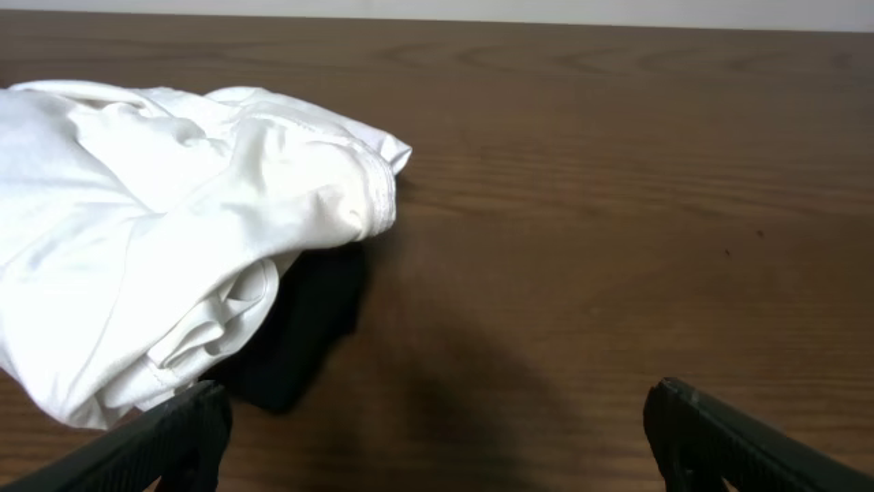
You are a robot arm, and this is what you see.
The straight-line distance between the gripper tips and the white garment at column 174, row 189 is 18 centimeters.
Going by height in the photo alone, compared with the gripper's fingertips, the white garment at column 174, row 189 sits higher.
